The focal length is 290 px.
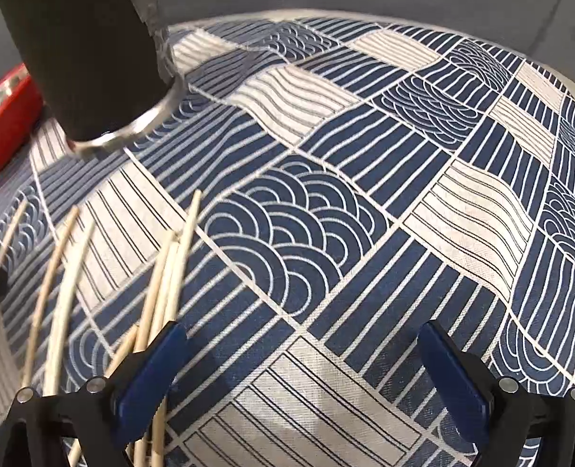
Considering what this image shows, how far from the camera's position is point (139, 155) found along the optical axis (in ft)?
0.566

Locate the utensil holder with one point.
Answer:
(86, 37)

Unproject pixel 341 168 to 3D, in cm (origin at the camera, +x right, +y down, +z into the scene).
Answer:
(3.0, -3.7, 16.0)

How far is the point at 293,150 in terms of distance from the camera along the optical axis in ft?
0.551

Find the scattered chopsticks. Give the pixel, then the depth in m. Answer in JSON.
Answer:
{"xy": [167, 279], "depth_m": 0.130}

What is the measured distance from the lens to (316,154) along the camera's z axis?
6.52 inches

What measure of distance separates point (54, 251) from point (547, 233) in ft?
1.046

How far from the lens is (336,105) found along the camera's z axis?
0.188 m

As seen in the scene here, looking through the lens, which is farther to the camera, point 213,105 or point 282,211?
point 213,105

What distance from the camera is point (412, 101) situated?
0.194 meters

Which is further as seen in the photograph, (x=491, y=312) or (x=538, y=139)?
(x=538, y=139)

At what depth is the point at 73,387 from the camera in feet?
0.337

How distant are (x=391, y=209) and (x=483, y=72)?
0.240 meters

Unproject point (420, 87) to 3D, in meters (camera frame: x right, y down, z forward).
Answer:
(0.110, -0.124, 0.205)

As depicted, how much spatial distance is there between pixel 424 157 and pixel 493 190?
5.1 centimetres

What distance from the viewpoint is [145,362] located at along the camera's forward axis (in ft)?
0.258

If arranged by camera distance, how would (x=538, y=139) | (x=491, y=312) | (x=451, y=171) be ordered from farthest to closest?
(x=538, y=139)
(x=451, y=171)
(x=491, y=312)

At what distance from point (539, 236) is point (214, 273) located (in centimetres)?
19.6

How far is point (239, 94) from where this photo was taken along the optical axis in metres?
0.197
